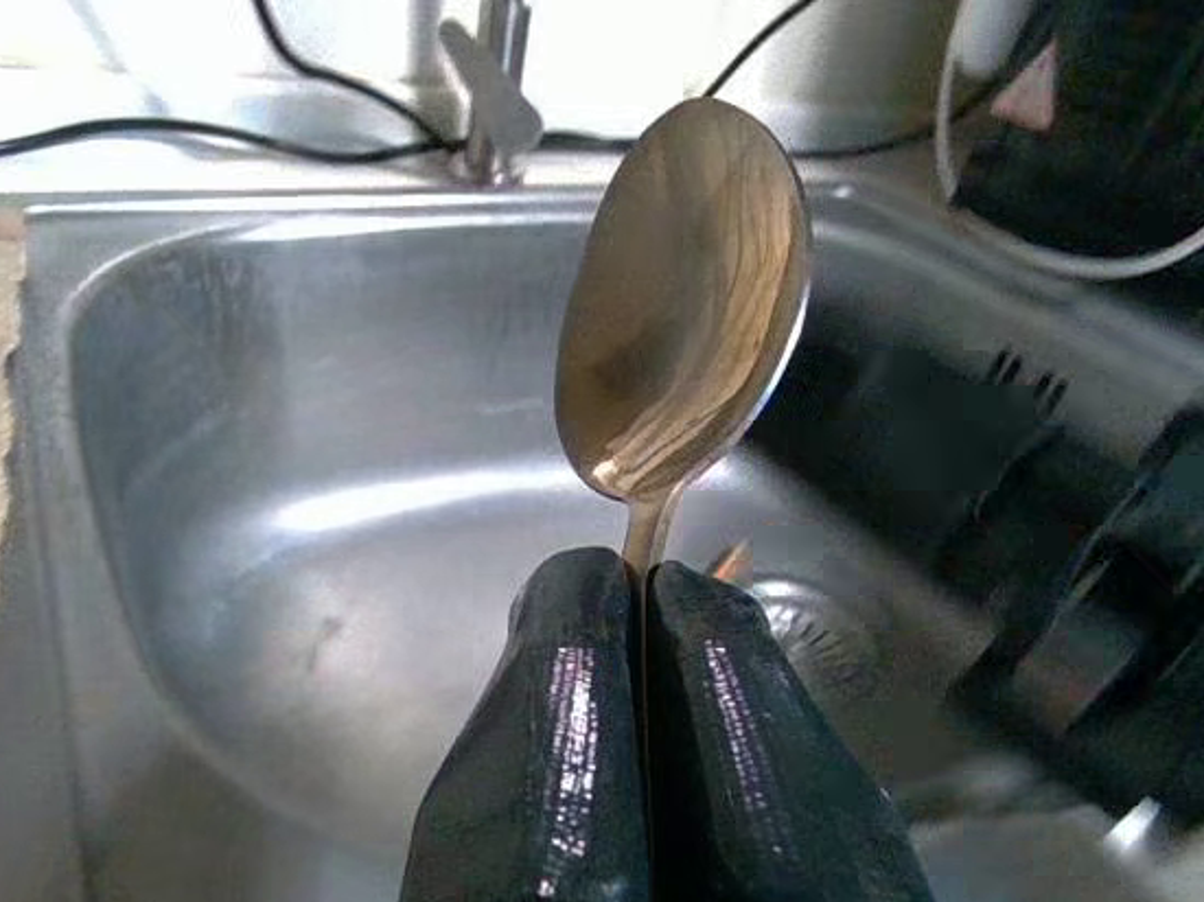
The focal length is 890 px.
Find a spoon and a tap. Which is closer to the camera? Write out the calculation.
Spoon: at (686, 307), depth ≈ 12.3 cm
Tap: at (506, 125), depth ≈ 44.7 cm
Depths: 12.3 < 44.7
Closer to the camera: spoon
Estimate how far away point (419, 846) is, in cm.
6.4
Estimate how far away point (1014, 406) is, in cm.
49.5
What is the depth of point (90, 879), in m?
0.151
